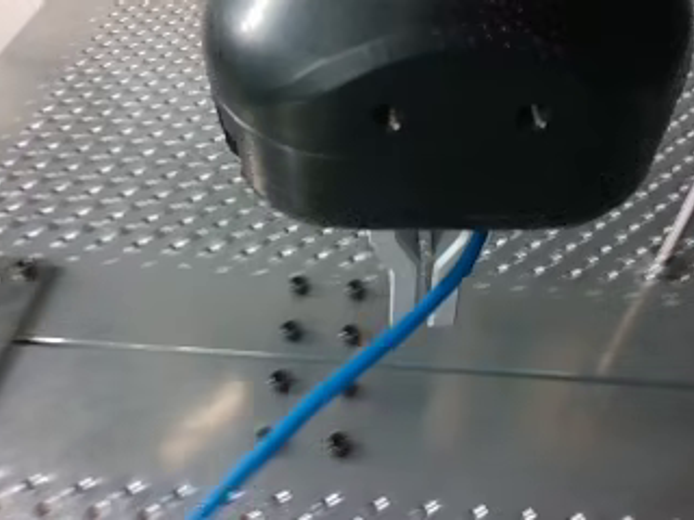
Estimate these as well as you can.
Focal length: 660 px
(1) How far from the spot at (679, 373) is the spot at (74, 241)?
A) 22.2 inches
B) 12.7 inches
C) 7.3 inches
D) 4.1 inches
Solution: B
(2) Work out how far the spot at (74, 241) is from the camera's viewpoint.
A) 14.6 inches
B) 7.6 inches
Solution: A
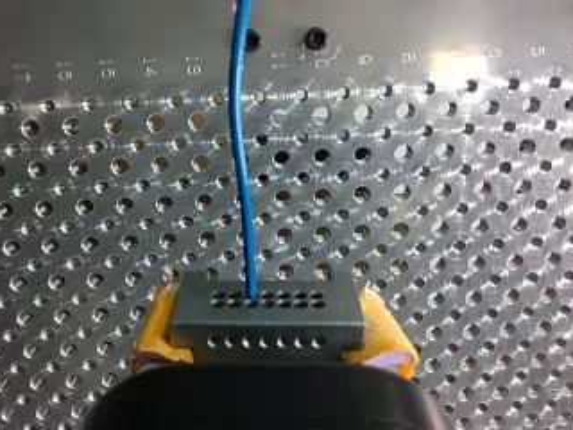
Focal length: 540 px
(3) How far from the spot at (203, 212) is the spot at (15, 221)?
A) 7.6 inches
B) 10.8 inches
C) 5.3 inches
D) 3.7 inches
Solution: D
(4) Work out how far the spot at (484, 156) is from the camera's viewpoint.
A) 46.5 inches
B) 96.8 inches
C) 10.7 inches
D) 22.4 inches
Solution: C
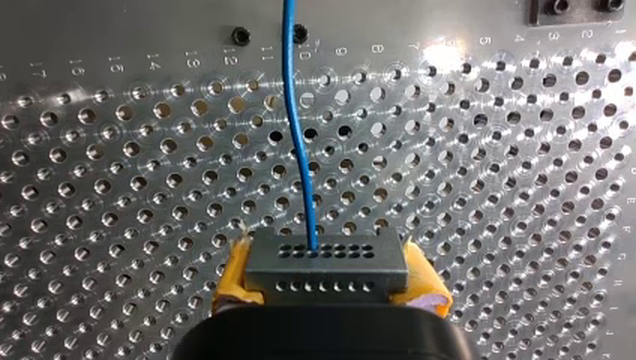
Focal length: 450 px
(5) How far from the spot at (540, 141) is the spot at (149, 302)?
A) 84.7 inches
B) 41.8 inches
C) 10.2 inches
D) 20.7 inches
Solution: C
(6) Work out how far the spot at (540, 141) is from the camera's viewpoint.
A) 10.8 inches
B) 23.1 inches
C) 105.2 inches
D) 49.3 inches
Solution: A
